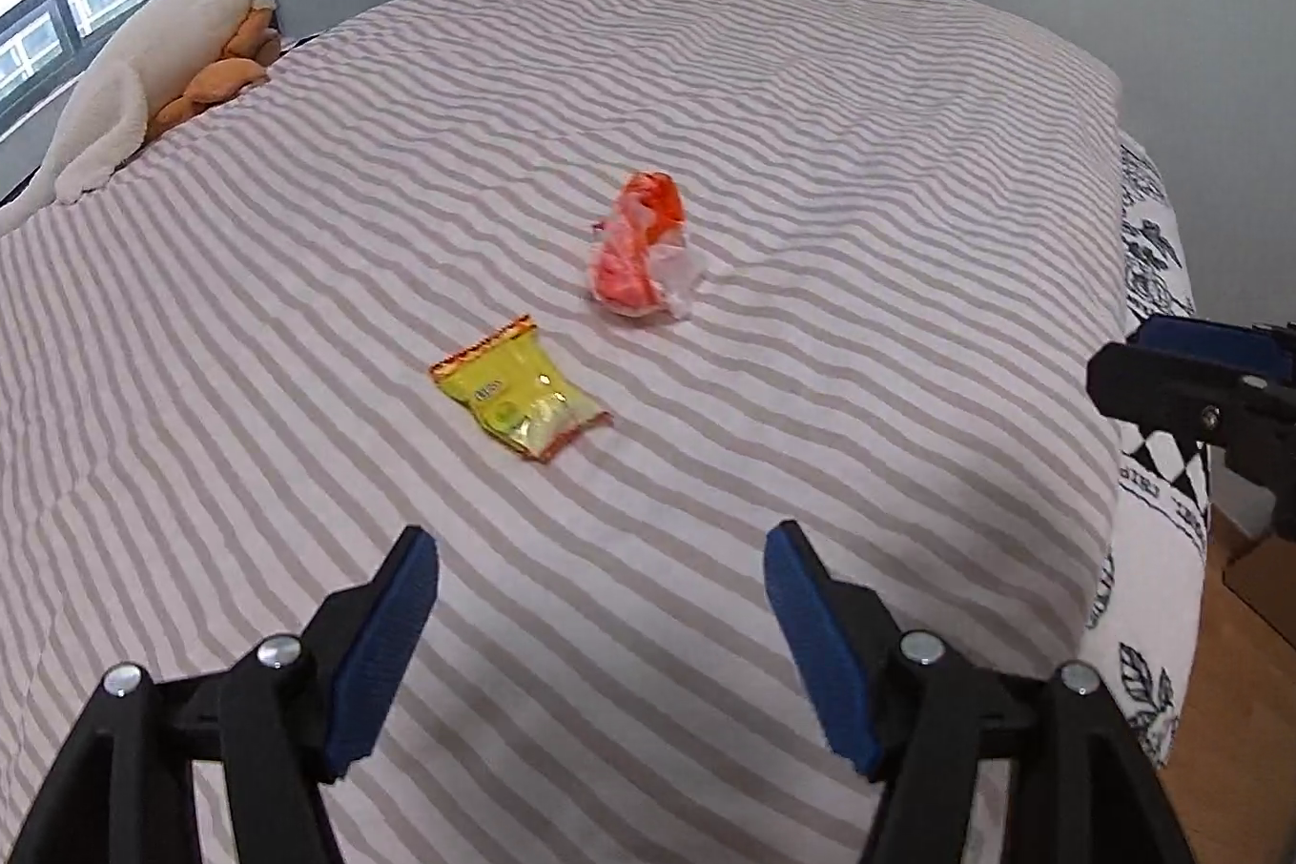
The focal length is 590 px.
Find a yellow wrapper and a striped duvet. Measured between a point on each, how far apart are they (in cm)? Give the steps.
Yellow wrapper: at (503, 380), depth ≈ 31.0 cm
Striped duvet: at (174, 418), depth ≈ 33.0 cm
Offset in the image plane ≈ 24.5 cm
Depth offset = 33.0 − 31.0 = 2.0 cm
Total distance = √(offset in the image plane² + depth offset²) = √(24.5² + 2.0²) = 24.6 cm
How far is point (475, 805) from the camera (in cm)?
19.1
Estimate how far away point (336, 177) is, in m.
0.485
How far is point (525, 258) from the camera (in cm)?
40.6
